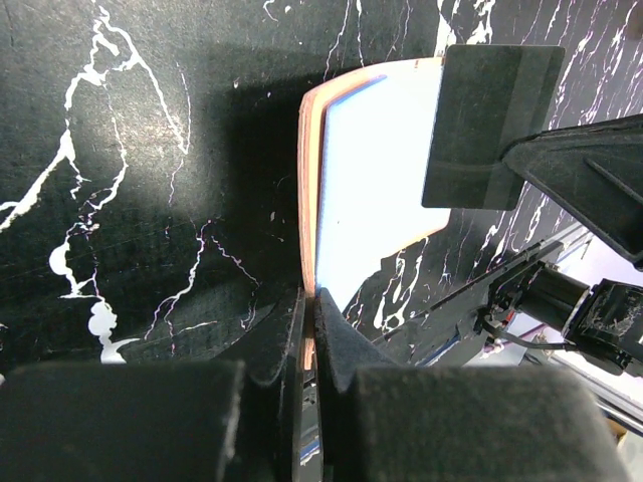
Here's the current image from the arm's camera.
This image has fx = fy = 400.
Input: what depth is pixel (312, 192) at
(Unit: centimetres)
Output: 11.7cm
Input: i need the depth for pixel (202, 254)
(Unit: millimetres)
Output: 143mm
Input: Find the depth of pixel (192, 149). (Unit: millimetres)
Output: 123mm
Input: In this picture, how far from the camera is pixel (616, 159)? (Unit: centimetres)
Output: 18.0cm
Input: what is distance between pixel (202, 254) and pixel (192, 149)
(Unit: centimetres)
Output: 3.9cm
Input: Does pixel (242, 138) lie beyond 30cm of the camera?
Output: nope
